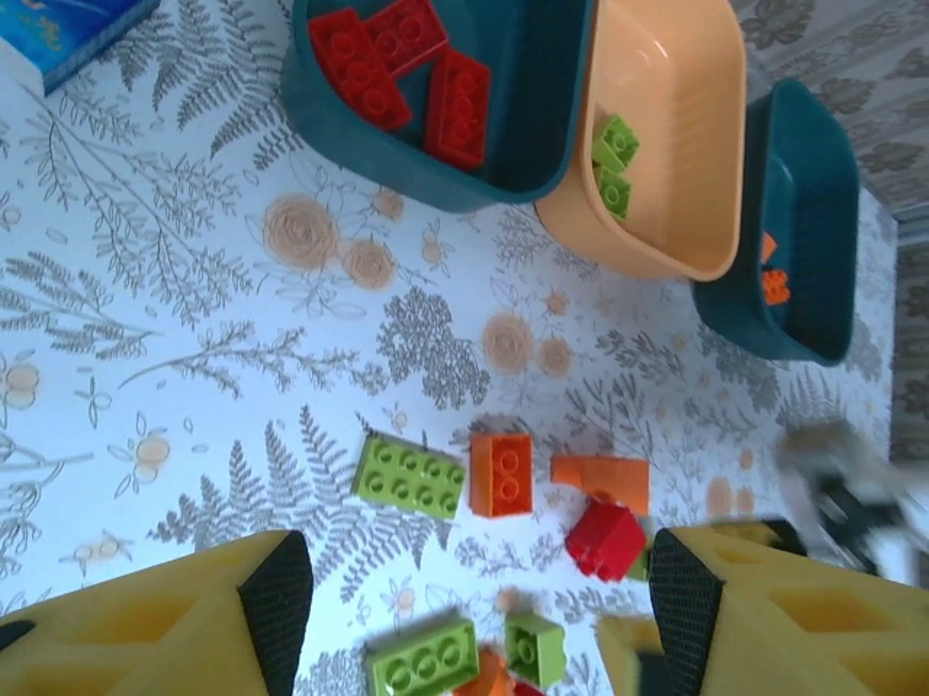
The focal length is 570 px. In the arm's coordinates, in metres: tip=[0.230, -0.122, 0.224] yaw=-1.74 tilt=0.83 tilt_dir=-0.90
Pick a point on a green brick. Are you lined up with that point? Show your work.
Green brick: at (408, 477)
Spot straight below the gripper: (212, 471)
Offset right in the picture ≈ 0.100 m
Offset up in the picture ≈ -0.008 m
Picture right, in the arm's axes = (cos(yaw), sin(yaw)) = (cos(-1.74), sin(-1.74)) = (-0.168, -0.986)
Picture up, in the arm's axes = (-sin(yaw), cos(yaw)) = (0.986, -0.168)
Move = offset right × picture right + offset up × picture up = 0.100 × (-0.168, -0.986) + (-0.008) × (0.986, -0.168) = (-0.025, -0.097) m
Goal = tip + move = (0.230, -0.122) + (-0.025, -0.097) = (0.205, -0.219) m
Length of the move = √((-0.025)² + (-0.097)²) = 0.100 m
Lined up (within 0.02 m)? 0.100 ≥ 0.02, so no
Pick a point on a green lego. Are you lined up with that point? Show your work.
Green lego: at (537, 659)
Spot straight below the gripper: (212, 471)
Offset right in the picture ≈ 0.180 m
Offset up in the picture ≈ -0.118 m
Picture right, in the arm's axes = (cos(yaw), sin(yaw)) = (cos(-1.74), sin(-1.74)) = (-0.168, -0.986)
Picture up, in the arm's axes = (-sin(yaw), cos(yaw)) = (0.986, -0.168)
Move = offset right × picture right + offset up × picture up = 0.180 × (-0.168, -0.986) + (-0.118) × (0.986, -0.168) = (-0.147, -0.158) m
Goal = tip + move = (0.230, -0.122) + (-0.147, -0.158) = (0.083, -0.280) m
Length of the move = √((-0.147)² + (-0.158)²) = 0.216 m
Lined up (within 0.02 m)? 0.216 ≥ 0.02, so no
